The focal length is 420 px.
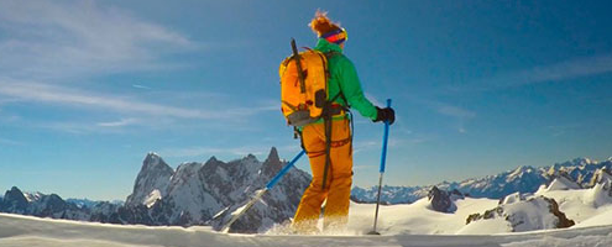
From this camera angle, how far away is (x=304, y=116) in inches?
214

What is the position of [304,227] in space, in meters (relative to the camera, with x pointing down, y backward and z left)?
(1.21, -5.05, -0.02)

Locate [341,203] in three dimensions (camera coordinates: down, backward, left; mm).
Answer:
(1017, -5459, -485)

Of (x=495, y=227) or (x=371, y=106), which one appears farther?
(x=495, y=227)

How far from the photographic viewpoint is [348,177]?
217 inches

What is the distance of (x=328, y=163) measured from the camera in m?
5.43

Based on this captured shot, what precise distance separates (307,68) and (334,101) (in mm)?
550

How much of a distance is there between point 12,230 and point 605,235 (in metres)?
4.36

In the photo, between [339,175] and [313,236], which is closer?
[313,236]

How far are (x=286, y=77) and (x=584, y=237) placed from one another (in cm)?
372

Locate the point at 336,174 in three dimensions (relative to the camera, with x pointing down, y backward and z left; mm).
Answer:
(662, -5499, -425)

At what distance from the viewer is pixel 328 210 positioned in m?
5.41

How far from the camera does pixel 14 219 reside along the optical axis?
2.72 metres

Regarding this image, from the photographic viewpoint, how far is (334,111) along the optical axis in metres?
5.37

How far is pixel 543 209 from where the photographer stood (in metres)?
72.2

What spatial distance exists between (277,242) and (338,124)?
106 inches

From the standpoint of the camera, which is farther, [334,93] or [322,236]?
[334,93]

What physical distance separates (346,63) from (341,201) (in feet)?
5.84

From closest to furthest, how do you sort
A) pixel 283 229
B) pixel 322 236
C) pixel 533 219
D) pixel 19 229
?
pixel 19 229, pixel 322 236, pixel 283 229, pixel 533 219

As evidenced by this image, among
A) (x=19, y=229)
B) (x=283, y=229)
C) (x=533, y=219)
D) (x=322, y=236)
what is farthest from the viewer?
(x=533, y=219)

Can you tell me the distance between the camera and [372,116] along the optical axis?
5721 millimetres

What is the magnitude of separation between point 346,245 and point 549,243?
5.50ft

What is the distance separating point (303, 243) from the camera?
294 cm
